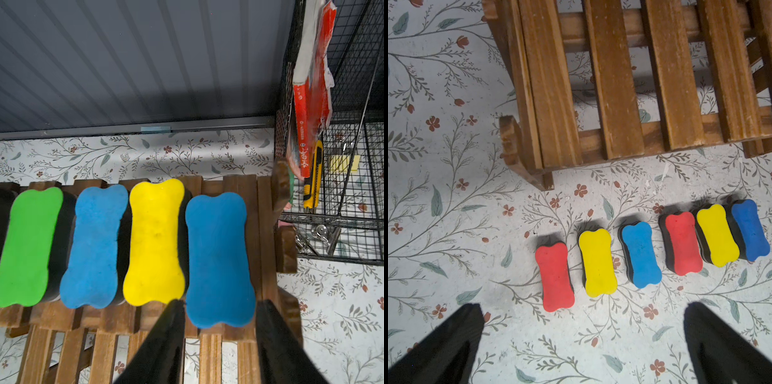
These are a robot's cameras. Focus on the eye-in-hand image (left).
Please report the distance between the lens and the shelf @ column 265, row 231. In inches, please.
5.8 inches.
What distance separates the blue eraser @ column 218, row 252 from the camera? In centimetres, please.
12.7 centimetres.
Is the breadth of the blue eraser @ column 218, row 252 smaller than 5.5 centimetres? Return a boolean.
True
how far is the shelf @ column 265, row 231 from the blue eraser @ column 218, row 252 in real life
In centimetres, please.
3.9 centimetres.
